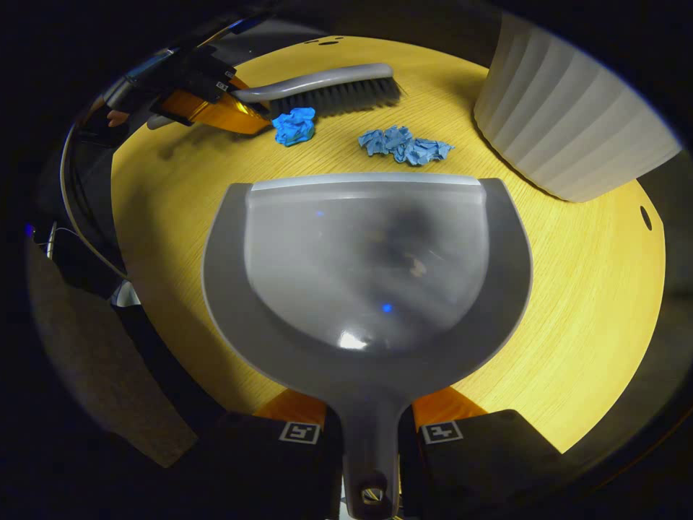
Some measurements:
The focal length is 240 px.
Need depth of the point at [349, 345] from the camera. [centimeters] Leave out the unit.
13.6
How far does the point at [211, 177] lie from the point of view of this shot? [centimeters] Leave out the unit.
19.7
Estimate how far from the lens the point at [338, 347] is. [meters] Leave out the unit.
0.136
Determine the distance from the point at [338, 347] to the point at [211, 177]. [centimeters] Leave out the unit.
21.9
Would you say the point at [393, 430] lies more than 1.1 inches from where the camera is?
yes
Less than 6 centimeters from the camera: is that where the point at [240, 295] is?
no
